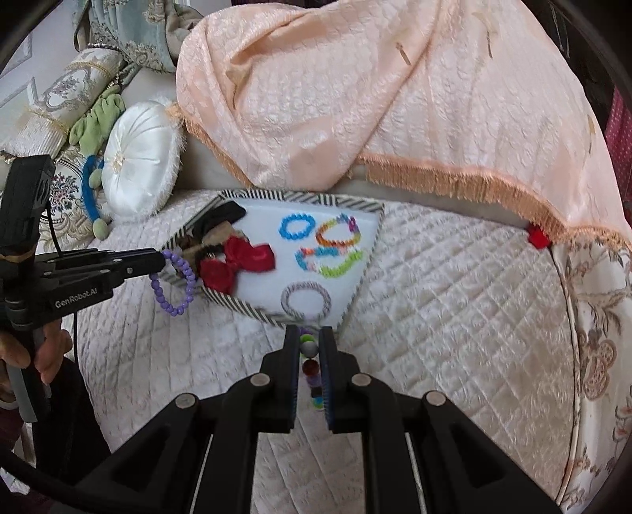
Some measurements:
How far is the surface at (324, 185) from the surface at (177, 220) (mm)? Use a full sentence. The segment joining the surface at (324, 185) and the surface at (177, 220) has a length of 352 millimeters.
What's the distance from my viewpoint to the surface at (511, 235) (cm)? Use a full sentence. The distance between the lens and the surface at (511, 235) is 31.9 centimeters.
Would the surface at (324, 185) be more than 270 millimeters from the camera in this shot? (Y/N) Y
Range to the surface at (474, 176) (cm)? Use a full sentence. In this image, the depth of the surface at (474, 176) is roughly 28.9 centimeters.
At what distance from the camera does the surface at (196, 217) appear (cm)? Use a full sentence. The surface at (196, 217) has a depth from the camera of 42.5 centimeters.
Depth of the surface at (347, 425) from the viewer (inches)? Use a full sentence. In camera coordinates, the surface at (347, 425) has a depth of 2.5 inches.
